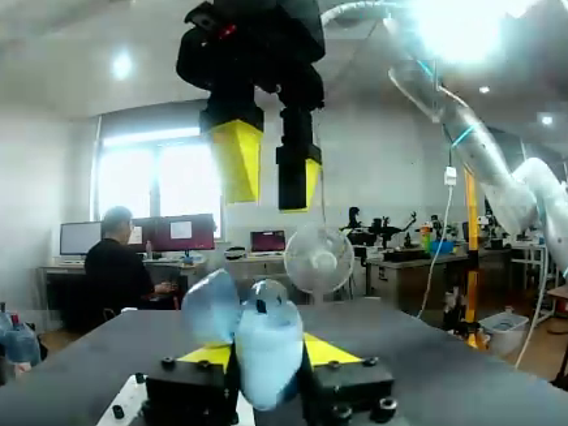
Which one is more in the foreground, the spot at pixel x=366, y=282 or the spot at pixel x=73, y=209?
the spot at pixel x=366, y=282
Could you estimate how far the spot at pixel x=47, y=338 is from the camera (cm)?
162 centimetres
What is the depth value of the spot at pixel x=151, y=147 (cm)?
282 centimetres
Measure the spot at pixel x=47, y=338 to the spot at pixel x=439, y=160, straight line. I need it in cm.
462 centimetres
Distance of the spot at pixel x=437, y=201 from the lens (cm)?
285 centimetres
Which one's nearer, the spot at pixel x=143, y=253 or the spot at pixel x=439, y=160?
the spot at pixel x=143, y=253
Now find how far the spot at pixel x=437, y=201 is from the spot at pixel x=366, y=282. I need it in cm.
170 centimetres
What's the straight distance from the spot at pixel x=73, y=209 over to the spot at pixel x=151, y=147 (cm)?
120 centimetres
